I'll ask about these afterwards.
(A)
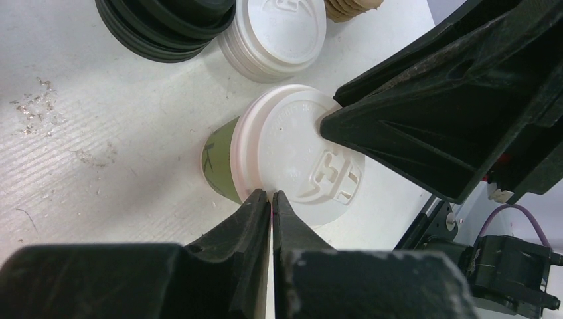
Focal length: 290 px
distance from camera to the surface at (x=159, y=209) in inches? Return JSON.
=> {"result_in": 9.1}
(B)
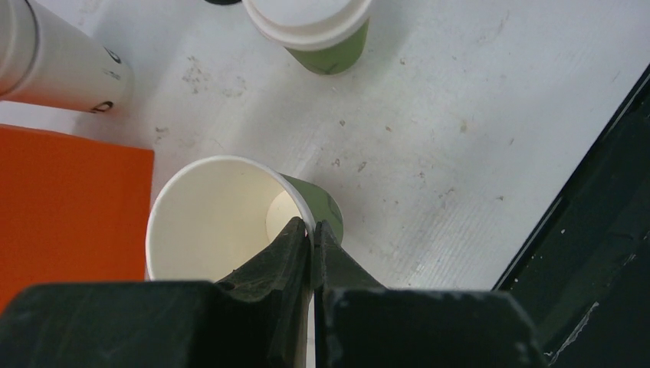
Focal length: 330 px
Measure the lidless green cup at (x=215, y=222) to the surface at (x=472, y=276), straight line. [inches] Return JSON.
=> {"result_in": 9.1}
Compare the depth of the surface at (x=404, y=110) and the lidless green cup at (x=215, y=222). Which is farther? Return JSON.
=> {"result": "surface at (x=404, y=110)"}
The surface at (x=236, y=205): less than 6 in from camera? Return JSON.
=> {"result": false}
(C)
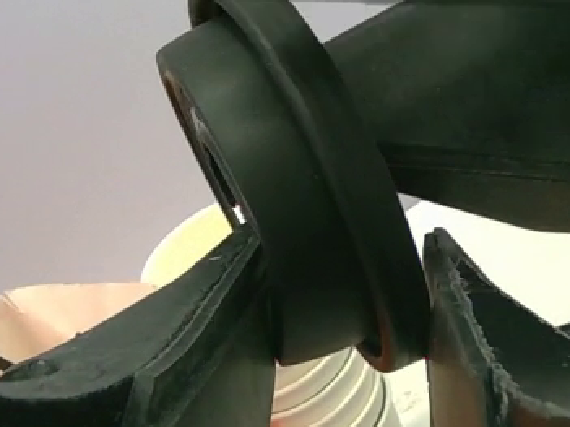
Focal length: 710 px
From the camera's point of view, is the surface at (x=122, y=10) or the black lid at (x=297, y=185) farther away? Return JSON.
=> {"result": "surface at (x=122, y=10)"}
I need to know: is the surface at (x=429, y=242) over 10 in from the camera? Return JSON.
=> {"result": false}
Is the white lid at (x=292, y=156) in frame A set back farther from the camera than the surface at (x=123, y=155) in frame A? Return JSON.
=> {"result": false}
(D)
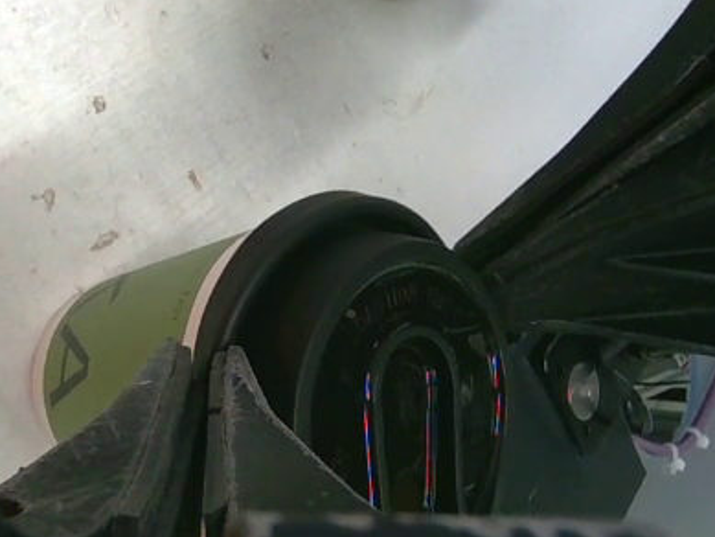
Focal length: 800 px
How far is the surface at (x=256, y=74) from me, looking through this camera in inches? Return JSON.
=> {"result_in": 11.8}
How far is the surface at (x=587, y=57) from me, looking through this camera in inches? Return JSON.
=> {"result_in": 18.8}
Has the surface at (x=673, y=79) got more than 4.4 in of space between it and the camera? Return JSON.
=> {"result": true}
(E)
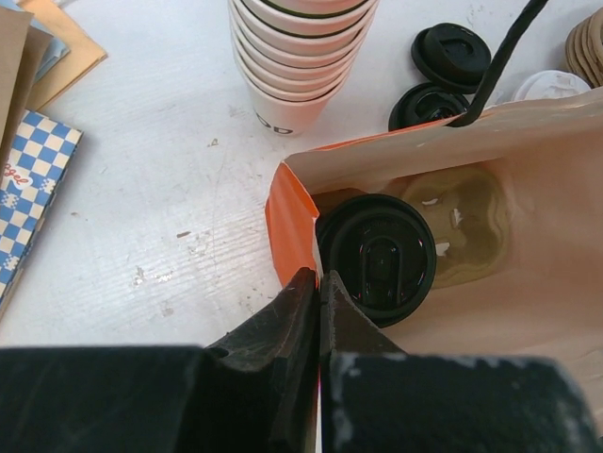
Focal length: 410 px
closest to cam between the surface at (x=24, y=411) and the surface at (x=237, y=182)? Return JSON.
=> {"result": "surface at (x=24, y=411)"}
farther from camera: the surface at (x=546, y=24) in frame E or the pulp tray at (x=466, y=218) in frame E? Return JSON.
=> {"result": "surface at (x=546, y=24) in frame E"}
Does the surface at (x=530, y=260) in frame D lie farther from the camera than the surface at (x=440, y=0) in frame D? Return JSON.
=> {"result": false}
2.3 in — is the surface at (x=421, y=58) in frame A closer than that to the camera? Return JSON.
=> {"result": false}
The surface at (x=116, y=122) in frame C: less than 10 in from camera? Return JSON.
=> {"result": false}
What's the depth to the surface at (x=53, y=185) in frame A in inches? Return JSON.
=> {"result_in": 7.6}
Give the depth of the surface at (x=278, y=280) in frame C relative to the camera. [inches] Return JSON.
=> {"result_in": 4.6}
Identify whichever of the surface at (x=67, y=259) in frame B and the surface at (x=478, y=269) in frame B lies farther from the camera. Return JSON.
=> {"result": "surface at (x=478, y=269) in frame B"}
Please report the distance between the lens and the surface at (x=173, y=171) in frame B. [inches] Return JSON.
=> {"result_in": 13.3}
